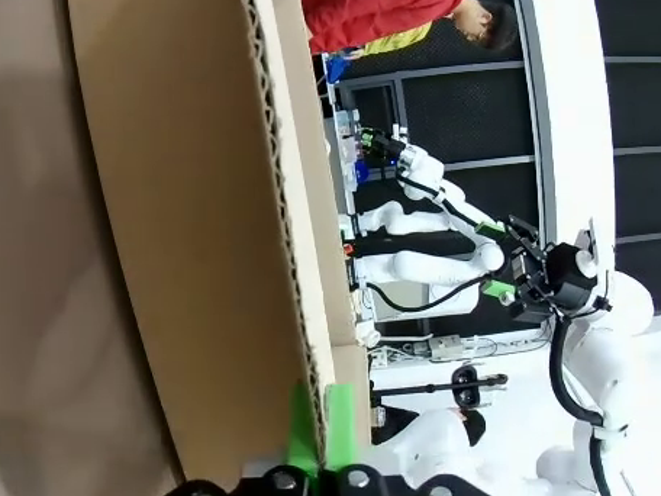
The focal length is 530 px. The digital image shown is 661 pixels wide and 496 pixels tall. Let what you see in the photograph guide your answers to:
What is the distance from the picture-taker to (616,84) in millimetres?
4030

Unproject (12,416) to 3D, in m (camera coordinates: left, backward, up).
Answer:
(0.115, -0.159, -0.060)

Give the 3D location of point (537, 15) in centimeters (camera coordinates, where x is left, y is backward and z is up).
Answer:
(-175.5, -392.1, 197.0)

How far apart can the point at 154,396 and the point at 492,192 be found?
470.9 centimetres

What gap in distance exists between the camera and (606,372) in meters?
0.664

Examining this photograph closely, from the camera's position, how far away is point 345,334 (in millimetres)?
508

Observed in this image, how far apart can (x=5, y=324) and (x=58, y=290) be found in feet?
0.121

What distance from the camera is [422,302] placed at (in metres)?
2.121

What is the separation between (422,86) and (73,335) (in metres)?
4.614

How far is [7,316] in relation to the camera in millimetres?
165

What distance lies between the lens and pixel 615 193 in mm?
4335

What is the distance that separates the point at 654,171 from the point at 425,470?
456.8cm

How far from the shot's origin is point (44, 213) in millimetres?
194

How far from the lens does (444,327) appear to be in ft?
16.585

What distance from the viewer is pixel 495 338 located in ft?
16.322

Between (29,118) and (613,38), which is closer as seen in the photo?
(29,118)

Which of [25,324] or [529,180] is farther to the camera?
[529,180]

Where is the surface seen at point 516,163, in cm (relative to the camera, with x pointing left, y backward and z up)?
(-169.2, -454.4, 77.8)

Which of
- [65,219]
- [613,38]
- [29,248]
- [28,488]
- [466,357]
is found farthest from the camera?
[466,357]

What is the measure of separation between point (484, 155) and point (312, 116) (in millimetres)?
4411

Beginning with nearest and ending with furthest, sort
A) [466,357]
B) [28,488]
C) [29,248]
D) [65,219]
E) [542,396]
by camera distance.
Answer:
[28,488], [29,248], [65,219], [542,396], [466,357]

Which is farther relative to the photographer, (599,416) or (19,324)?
(599,416)

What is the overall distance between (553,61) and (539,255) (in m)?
4.032
